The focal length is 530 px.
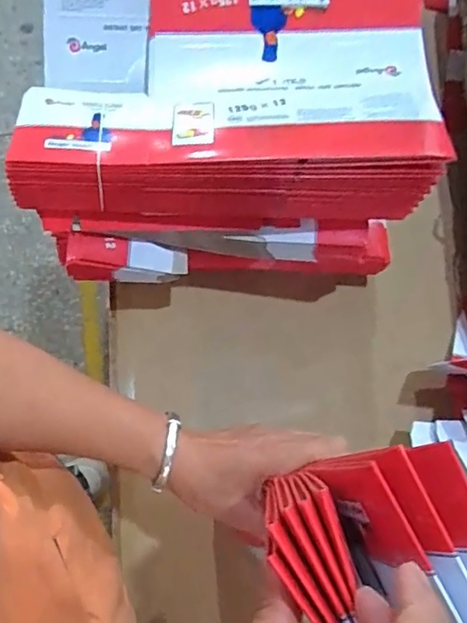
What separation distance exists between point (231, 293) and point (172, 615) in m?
0.342

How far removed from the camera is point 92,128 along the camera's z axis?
45.0cm

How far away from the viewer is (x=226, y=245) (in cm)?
52.8

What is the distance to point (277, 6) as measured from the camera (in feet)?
1.695

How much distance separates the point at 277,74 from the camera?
0.497 metres

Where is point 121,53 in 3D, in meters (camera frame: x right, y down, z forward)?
(-0.110, -0.241, 0.512)

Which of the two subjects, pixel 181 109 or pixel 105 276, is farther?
pixel 105 276

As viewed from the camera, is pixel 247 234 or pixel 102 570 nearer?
pixel 102 570

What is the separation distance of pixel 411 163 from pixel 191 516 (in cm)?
36.9

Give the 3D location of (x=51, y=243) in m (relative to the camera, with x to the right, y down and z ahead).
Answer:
(-0.461, -0.166, 1.288)

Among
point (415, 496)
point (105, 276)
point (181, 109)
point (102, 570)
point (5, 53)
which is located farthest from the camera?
point (5, 53)

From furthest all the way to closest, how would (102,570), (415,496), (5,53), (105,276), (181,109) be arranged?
(5,53)
(105,276)
(181,109)
(102,570)
(415,496)

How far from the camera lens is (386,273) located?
70.1 centimetres

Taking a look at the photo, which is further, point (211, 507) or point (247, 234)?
point (247, 234)

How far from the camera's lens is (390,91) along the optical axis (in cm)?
49.3

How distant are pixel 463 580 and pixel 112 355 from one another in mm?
410

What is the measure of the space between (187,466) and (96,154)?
0.253 metres

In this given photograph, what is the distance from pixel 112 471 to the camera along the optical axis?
52.1 cm

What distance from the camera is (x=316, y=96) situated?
0.490 meters

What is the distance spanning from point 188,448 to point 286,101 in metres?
0.308

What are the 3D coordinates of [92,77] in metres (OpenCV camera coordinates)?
(-0.137, -0.219, 0.507)

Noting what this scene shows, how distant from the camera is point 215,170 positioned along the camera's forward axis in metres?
0.443
